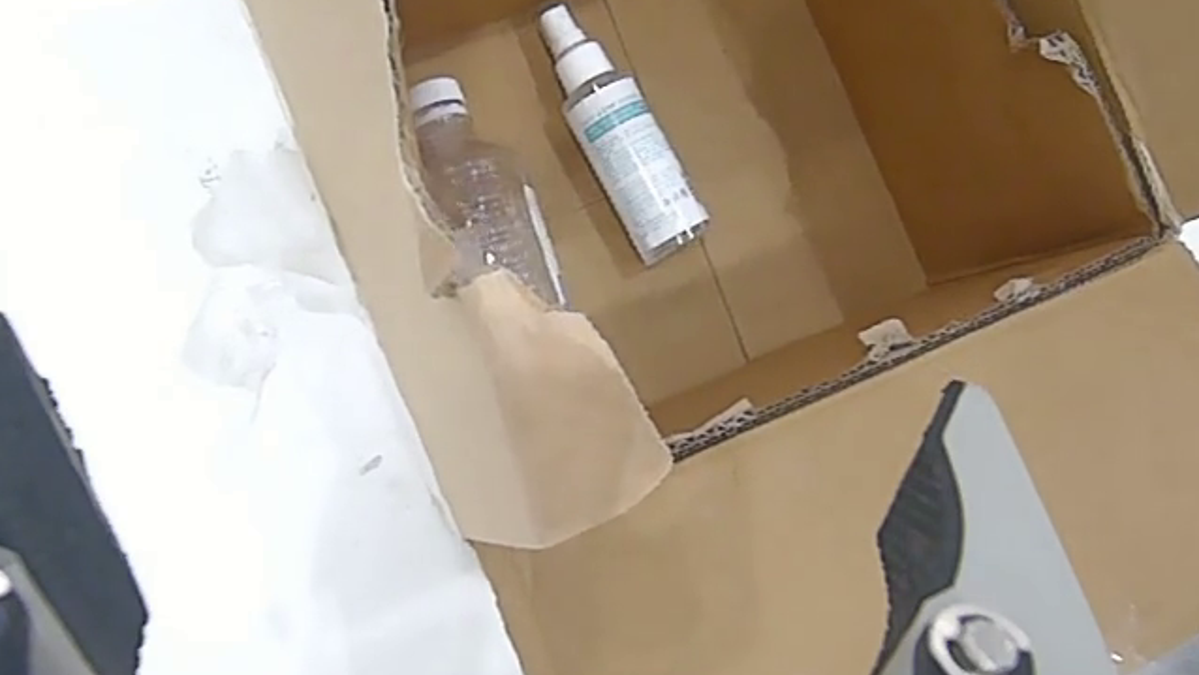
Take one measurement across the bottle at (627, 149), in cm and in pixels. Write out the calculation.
True size ≈ 14.3 cm
Opposite edges: (550, 5), (680, 247)
Apparent size = sqrt((680 - 550)^2 + (247 - 5)^2) = 275 px
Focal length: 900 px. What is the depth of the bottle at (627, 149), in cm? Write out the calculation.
Distance from the camera = focal length * true size / apparent size = 900 * 14.3 / 275 = 46.8 cm
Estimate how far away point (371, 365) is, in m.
0.460
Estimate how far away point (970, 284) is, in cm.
41.5
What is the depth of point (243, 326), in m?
0.453
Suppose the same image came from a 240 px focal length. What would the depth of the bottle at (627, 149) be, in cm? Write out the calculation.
Distance from the camera = focal length * true size / apparent size = 240 * 14.3 / 275 = 12.5 cm
